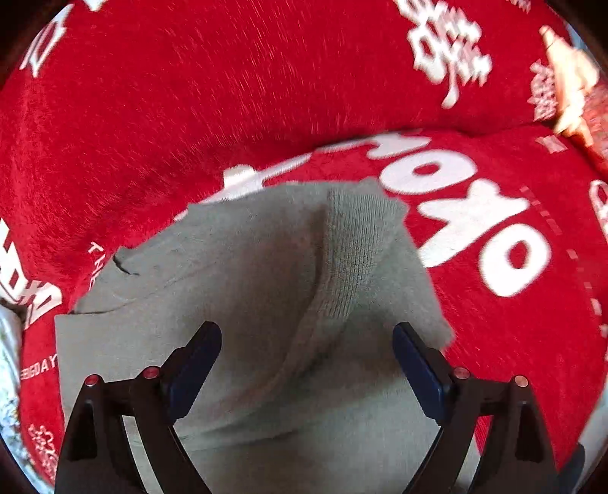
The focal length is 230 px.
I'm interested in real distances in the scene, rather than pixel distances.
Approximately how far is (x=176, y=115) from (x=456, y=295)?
0.284 m

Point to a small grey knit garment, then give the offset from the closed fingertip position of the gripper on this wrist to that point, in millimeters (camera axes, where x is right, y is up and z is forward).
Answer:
[247, 289], offset (-46, 12, 47)

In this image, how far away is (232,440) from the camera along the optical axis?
0.398 ft

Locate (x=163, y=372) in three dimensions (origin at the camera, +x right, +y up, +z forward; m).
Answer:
(-0.054, -0.043, 0.069)

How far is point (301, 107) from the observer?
19.3cm

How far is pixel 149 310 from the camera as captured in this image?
185 mm

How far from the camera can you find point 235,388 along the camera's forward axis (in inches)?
5.48

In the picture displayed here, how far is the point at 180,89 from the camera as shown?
0.145 metres

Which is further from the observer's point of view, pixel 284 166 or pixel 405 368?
pixel 284 166

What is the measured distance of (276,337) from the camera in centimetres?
15.4

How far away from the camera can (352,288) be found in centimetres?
14.6

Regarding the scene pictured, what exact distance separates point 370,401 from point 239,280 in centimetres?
13.2

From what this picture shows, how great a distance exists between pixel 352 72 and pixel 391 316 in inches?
8.84

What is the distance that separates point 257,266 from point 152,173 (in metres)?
0.155

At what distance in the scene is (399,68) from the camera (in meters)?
0.177

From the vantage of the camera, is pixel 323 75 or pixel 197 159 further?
pixel 197 159

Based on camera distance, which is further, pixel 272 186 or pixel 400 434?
pixel 272 186

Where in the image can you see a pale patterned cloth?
(8, 361)

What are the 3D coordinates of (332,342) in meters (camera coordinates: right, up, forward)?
(0.016, -0.051, 0.139)
